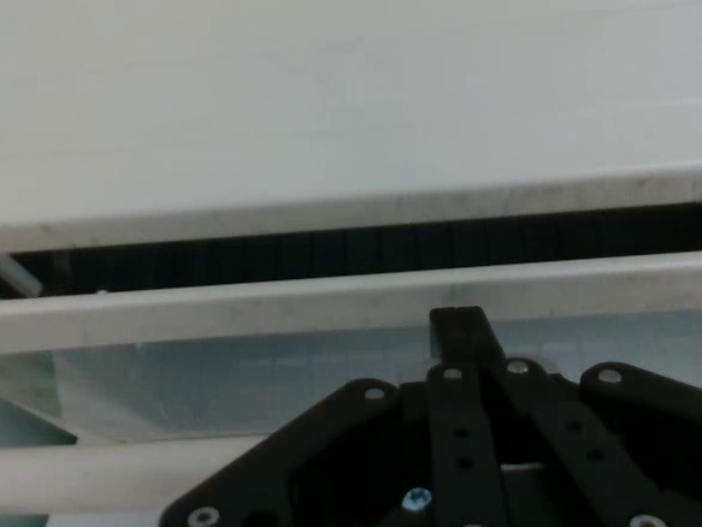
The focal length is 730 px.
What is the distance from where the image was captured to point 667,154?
0.567ft

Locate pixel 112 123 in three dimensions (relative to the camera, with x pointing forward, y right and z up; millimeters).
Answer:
(202, -66, 39)

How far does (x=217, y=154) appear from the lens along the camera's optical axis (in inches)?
7.52

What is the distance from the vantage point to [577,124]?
0.180 metres

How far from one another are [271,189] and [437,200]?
4.2 cm

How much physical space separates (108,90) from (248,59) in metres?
0.041

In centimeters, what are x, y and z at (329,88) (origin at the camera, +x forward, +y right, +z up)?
(19.7, -0.6, 4.7)

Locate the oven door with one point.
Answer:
(322,302)

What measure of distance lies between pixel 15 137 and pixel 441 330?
0.129m

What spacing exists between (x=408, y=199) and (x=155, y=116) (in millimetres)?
76

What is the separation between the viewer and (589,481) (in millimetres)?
104

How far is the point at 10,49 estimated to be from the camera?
223 millimetres

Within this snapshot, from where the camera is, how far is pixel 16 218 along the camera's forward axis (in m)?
0.189

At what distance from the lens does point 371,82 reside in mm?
196

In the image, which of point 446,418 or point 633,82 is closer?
point 446,418

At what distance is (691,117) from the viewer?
0.582 feet

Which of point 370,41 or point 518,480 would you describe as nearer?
point 518,480
